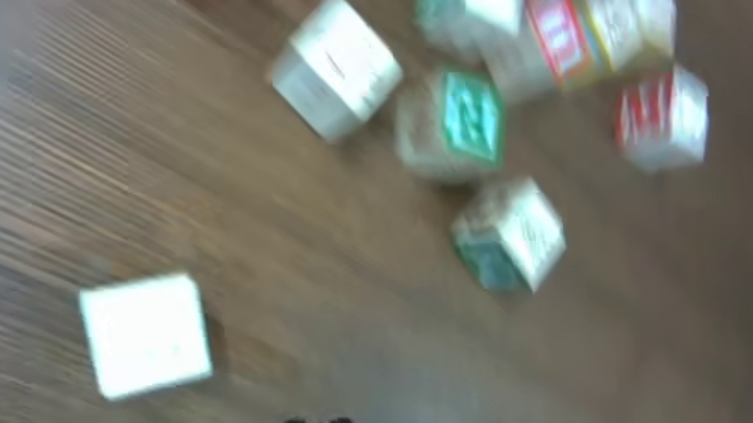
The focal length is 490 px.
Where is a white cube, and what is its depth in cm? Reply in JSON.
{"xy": [142, 313], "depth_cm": 13.9}
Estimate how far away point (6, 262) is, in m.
0.150
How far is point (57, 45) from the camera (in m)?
0.159
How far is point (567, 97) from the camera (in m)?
0.264
